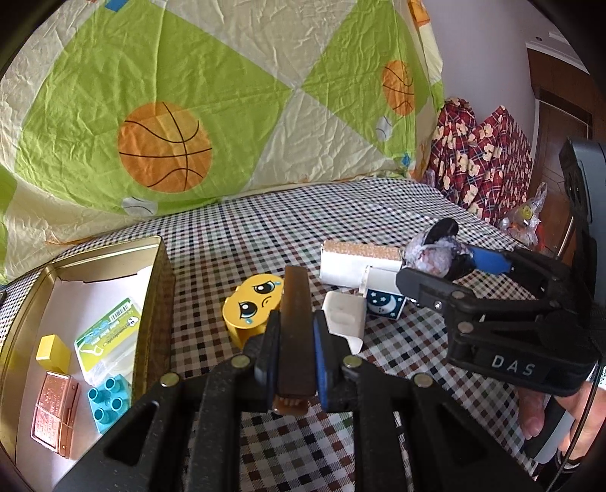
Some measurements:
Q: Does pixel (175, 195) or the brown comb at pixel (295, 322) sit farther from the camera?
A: pixel (175, 195)
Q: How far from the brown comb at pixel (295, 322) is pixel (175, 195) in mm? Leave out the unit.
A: 338
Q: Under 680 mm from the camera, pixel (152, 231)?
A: Yep.
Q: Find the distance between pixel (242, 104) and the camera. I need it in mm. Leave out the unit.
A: 310
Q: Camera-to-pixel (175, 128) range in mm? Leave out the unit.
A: 278
